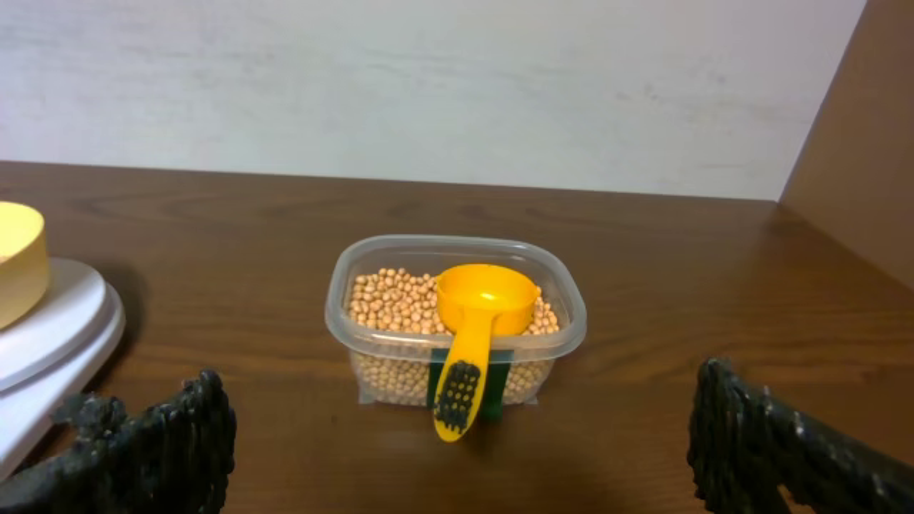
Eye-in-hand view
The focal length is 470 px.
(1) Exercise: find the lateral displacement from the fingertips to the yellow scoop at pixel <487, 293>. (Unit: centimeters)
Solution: Probably 2.2 cm to the right.
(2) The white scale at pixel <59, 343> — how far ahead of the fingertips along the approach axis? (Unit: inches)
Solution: Around 6.1 in forward.
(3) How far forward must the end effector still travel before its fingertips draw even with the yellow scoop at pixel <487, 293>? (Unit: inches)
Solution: 7.8 in forward.
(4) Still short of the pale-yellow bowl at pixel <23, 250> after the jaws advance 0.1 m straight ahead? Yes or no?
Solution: Yes
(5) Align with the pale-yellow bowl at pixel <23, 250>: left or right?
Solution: Left, I think.
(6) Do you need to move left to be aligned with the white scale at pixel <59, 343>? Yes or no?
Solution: Yes
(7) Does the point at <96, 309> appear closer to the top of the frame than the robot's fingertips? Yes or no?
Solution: Yes.
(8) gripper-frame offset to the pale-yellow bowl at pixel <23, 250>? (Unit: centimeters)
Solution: It's 25.0 cm to the left, 3.7 cm down and 16.9 cm forward.
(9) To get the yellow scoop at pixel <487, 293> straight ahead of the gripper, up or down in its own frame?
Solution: To aim directly at the yellow scoop at pixel <487, 293>, the end effector must shift, in its own frame, down.
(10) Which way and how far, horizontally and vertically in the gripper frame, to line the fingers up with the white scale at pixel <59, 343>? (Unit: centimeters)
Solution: Aligning the claw with the white scale at pixel <59, 343> in the tool frame takes 23.6 cm to the left and 9.1 cm down.
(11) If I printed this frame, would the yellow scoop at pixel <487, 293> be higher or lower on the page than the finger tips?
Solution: The yellow scoop at pixel <487, 293> is higher in the frame.
